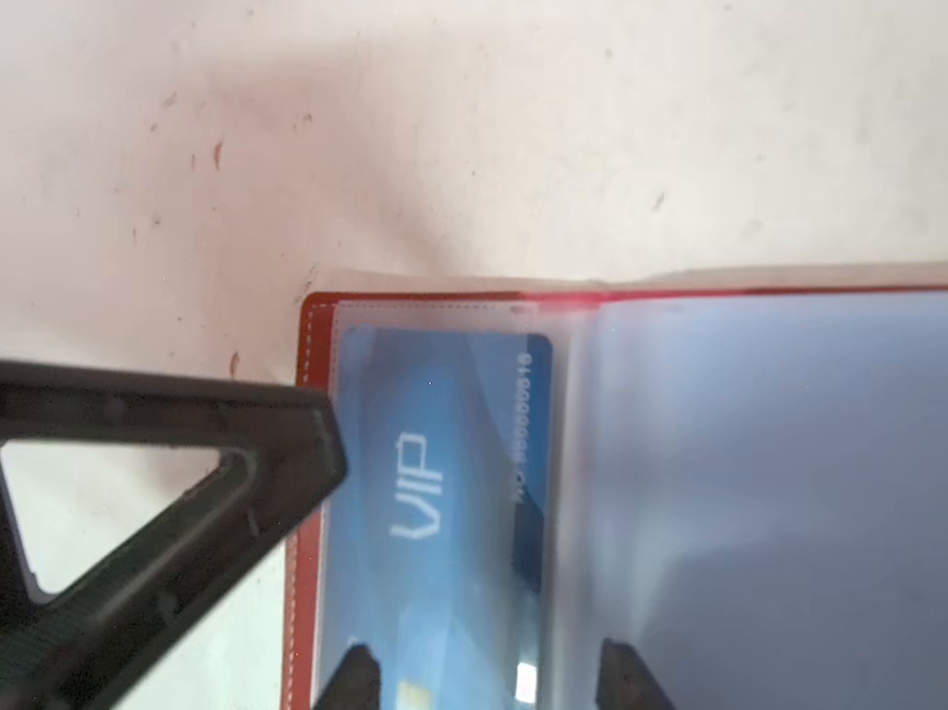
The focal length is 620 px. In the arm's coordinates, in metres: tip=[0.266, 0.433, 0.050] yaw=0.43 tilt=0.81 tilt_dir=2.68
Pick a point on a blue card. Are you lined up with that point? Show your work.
Blue card: pixel (445, 399)
Going straight down, the gripper lands at: (550, 627)
Gap right in the image ≈ -0.022 m
Gap up in the image ≈ 0.041 m
Image right, in the arm's axes = (cos(yaw), sin(yaw)) = (cos(0.43), sin(0.43)) = (0.909, 0.417)
Image up, in the arm's axes = (-sin(yaw), cos(yaw)) = (-0.417, 0.909)
Move = gap right · image right + gap up · image up = -0.022 · (0.909, 0.417) + 0.041 · (-0.417, 0.909) = (-0.037, 0.028) m
New position = tip + move = (0.266, 0.433) + (-0.037, 0.028) = (0.229, 0.461) m
Distance to move = √((-0.037)² + 0.028²) = 0.046 m
Lined up (within 0.02 m)? 0.046 ≥ 0.02, so no
